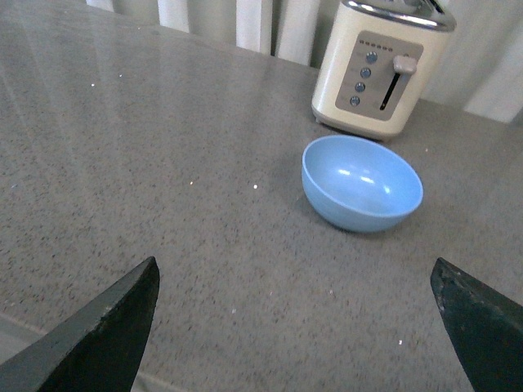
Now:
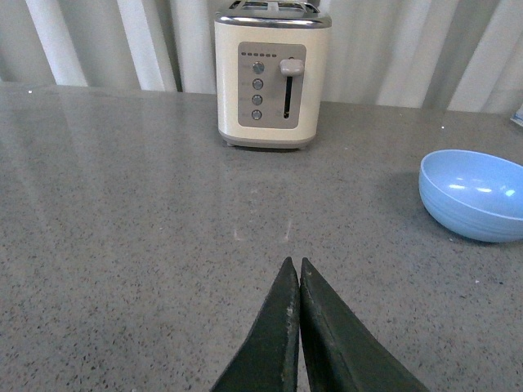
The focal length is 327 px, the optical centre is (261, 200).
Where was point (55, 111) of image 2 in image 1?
[161, 52]
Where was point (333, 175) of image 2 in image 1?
hidden
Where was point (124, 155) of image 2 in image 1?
[223, 110]
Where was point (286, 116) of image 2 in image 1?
[382, 108]
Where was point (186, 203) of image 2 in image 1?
[277, 169]
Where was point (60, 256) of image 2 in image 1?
[174, 190]
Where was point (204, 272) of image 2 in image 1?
[291, 233]
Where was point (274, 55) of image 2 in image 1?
[390, 50]
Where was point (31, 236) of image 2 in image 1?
[150, 167]
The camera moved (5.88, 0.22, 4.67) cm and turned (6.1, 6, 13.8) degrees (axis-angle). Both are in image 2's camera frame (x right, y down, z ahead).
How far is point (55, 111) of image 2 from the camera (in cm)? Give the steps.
In image 1: (161, 52)
Lens distortion: small
Corrected for the turn = (161, 52) rotated by (-6.1, -6, -13.8) degrees = (98, 118)
Parallax in x = 98 − 55 = 43 px
Pixels from centre = 98 − 261 = -163 px
Depth = (focal length × move right − pixels from centre × move ahead) ÷ parallax = (327 × 5.88 − (-163) × 4.67) ÷ 43 = (1922.76 − (-761.21)) ÷ 43 = 2683.97 ÷ 43 = 62.4 cm
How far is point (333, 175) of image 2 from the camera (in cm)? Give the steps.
In image 1: hidden, so can't triangulate
Estimated depth ≈ 44.6 cm
